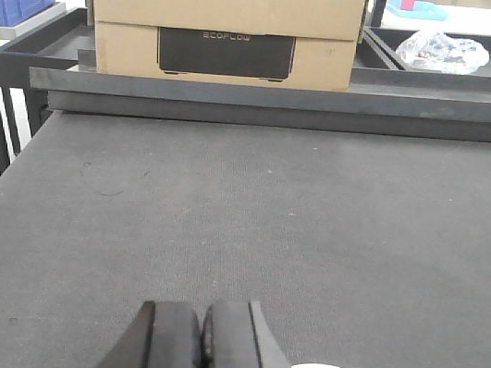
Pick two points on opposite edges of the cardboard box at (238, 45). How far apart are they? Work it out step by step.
Real size ≈ 46.6 cm
Edge pixels: (96, 45), (355, 45)
Size in the image = 355 - 96 = 259 px
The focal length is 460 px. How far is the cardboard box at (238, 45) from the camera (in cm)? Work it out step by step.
Distance = focal length · real size / size in the image = 460 · 46.6 / 259 = 82.8 cm
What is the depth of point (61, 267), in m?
0.53
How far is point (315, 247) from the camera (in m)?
0.58
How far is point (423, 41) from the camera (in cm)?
162.9
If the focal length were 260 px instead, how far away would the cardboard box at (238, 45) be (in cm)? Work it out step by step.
Distance = focal length · real size / size in the image = 260 · 46.6 / 259 = 46.8 cm
